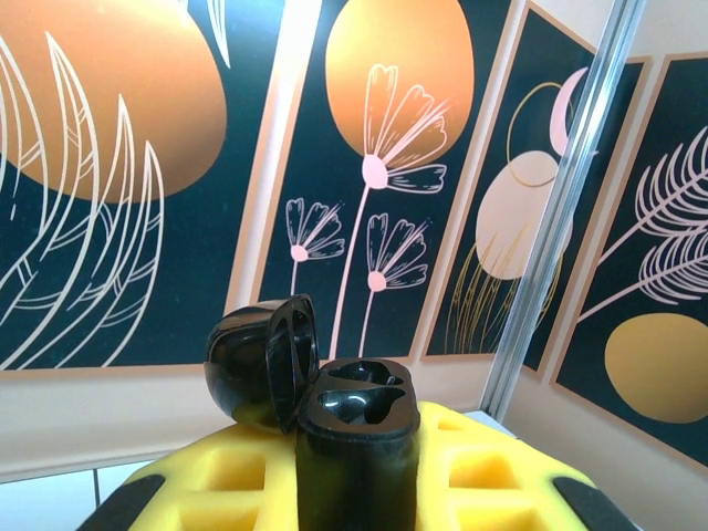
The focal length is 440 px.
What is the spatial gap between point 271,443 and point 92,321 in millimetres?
506

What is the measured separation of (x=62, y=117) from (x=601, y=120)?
33.87 inches

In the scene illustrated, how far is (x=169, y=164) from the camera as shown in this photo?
19.18 inches

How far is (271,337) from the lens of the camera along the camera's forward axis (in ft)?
0.243

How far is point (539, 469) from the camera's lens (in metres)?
0.065

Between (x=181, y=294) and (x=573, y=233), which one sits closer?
(x=181, y=294)

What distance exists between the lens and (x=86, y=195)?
454 millimetres

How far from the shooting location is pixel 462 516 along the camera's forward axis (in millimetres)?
57

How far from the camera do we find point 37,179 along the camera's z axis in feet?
1.406

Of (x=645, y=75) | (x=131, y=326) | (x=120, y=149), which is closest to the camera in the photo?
(x=120, y=149)

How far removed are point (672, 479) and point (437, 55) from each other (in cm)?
75.1

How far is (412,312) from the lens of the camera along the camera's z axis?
758 mm

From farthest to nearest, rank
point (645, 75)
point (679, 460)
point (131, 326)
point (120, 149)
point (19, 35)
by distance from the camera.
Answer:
point (645, 75)
point (679, 460)
point (131, 326)
point (120, 149)
point (19, 35)

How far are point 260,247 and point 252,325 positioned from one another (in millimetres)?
510

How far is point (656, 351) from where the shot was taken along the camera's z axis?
723 millimetres

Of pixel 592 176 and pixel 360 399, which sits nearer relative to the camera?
pixel 360 399

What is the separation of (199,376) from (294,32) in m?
0.450

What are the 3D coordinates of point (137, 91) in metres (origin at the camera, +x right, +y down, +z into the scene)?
(-0.222, -0.183, 0.450)

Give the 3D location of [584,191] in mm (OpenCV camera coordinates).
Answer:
(451, -147, 842)

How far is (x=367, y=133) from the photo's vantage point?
0.607 meters

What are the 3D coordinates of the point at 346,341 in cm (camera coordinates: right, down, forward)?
(-0.8, 11.7, 70.0)

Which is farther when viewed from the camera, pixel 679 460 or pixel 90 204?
pixel 679 460

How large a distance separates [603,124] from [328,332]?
2.135 ft
